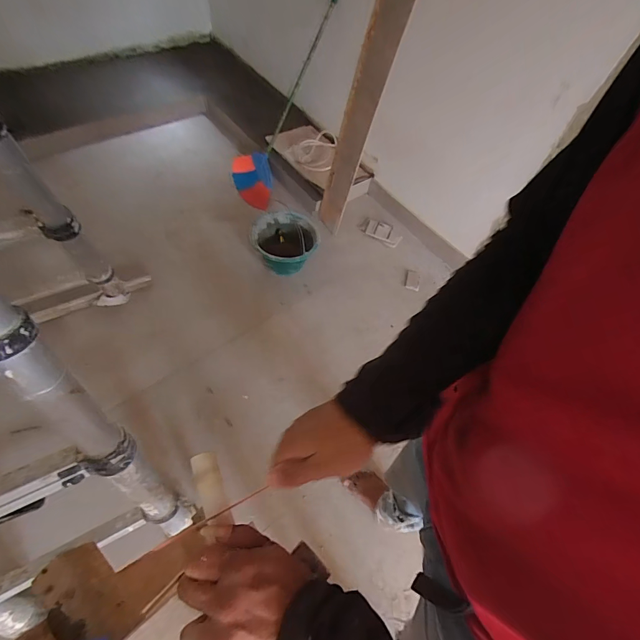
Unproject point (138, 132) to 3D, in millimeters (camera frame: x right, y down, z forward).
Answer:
(-1111, -1145, 2150)

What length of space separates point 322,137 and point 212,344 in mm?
1341

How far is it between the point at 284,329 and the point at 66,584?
1.125 m

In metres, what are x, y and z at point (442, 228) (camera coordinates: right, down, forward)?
(0.536, -0.402, 1.538)

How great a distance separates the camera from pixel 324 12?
1594mm

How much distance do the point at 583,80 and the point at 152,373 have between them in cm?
175.5

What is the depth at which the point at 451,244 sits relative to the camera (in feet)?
5.257

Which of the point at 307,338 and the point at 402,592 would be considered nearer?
the point at 402,592

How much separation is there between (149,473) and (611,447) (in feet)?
2.677

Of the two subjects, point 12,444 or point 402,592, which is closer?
point 402,592

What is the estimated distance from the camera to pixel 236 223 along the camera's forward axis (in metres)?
1.662

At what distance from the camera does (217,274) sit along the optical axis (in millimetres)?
1508

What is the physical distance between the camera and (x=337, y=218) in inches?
65.74

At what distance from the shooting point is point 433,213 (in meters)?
1.484

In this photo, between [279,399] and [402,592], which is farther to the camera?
[279,399]

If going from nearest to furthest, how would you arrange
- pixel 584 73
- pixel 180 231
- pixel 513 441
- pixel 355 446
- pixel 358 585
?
pixel 513 441 → pixel 355 446 → pixel 358 585 → pixel 584 73 → pixel 180 231

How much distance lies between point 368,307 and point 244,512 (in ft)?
2.990

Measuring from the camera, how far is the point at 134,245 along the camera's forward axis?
163.9 cm

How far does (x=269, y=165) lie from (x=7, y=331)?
1.521m

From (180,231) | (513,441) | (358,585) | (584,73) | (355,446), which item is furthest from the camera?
(180,231)

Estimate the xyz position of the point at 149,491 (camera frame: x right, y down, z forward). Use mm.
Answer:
(-365, 367, 752)

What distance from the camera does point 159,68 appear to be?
2.139 m

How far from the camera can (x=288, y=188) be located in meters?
1.756
